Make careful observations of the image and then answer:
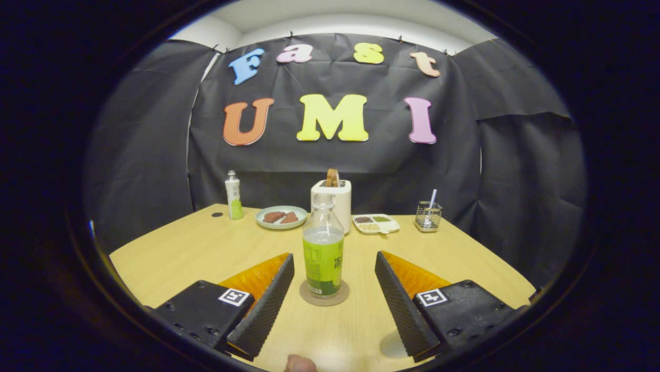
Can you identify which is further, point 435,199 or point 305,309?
point 435,199

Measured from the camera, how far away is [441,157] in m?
0.721

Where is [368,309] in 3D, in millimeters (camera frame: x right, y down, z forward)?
(62, 232, 197)

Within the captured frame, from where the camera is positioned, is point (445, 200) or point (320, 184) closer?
point (320, 184)

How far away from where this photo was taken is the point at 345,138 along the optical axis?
757mm

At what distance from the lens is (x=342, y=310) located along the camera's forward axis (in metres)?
0.200

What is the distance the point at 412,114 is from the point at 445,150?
10.77 inches

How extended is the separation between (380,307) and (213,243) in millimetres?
471

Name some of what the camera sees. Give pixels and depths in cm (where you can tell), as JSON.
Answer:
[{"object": "clear bottle", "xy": [323, 248]}, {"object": "divided snack tray", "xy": [376, 223], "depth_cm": 57.8}, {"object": "small white-and-green bottle", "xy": [234, 195], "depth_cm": 59.2}, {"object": "round brown coaster", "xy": [323, 301], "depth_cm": 22.3}, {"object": "plate", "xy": [280, 217], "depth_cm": 64.4}, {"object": "white toaster", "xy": [331, 198]}]

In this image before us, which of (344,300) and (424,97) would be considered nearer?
(344,300)

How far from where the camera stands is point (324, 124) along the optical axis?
75.9 centimetres

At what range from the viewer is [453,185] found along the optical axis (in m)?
0.729

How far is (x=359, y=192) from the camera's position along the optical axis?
772 millimetres

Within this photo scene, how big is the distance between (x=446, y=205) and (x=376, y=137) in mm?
560

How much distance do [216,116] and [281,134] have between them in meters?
0.478

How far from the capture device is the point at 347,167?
76.2 centimetres

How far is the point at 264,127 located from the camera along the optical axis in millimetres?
769

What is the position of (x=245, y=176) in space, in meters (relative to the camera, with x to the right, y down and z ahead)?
(-0.430, -0.058, 0.788)
